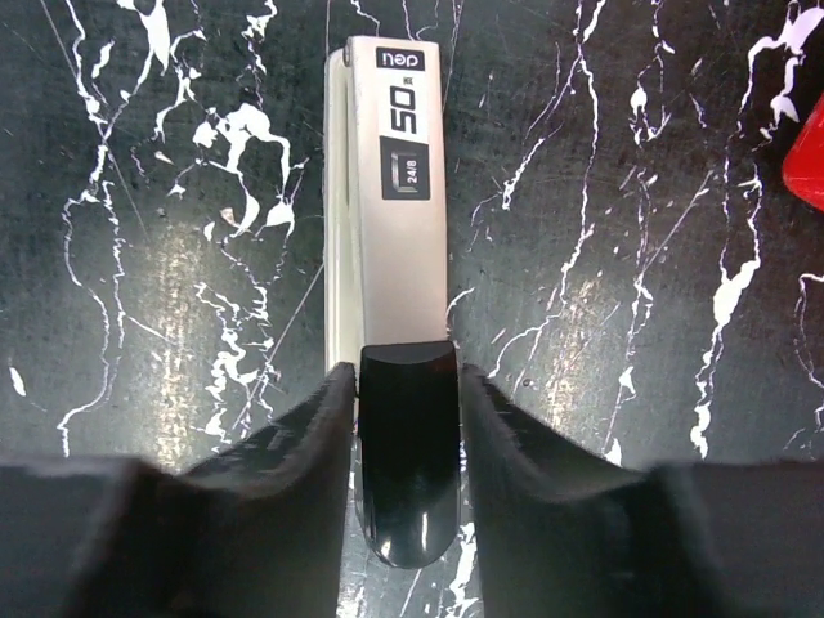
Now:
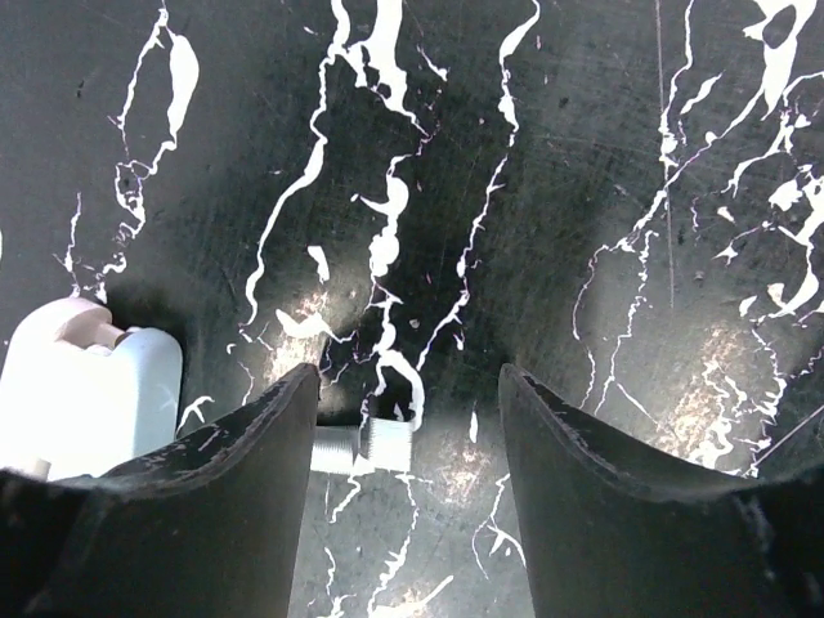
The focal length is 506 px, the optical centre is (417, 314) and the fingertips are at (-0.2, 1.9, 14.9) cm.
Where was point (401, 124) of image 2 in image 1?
out of view
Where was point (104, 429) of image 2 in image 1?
out of view
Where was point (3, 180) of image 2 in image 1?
out of view
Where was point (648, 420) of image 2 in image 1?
[168, 343]
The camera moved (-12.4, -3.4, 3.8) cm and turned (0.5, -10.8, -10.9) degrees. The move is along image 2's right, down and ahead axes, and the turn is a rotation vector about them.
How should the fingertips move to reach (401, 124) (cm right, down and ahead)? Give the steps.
Match in image 1: out of view, so can't triangulate
Depth by eye ≈ 13.9 cm
Right of the camera = (x - centre x) * depth / focal length = (401 - 417) * 13.9 / 506 = -0.4 cm
Down from the camera = (y - centre y) * depth / focal length = (124 - 314) * 13.9 / 506 = -5.2 cm
Offset = (right, down, depth) - fingertips = (-0.4, -5.2, 13.9) - (-0.2, 1.9, 14.9) = (-0.2, -7.1, -1.0) cm
Between the fingers? no
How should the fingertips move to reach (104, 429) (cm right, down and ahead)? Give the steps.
Match in image 1: out of view, so can't triangulate
Depth by eye ≈ 14.0 cm
Right of the camera = (x - centre x) * depth / focal length = (104 - 417) * 14.0 / 506 = -8.7 cm
Down from the camera = (y - centre y) * depth / focal length = (429 - 314) * 14.0 / 506 = 3.2 cm
Offset = (right, down, depth) - fingertips = (-8.7, 3.2, 14.0) - (-0.2, 1.9, 14.9) = (-8.5, 1.3, -0.9) cm
Between the fingers? no
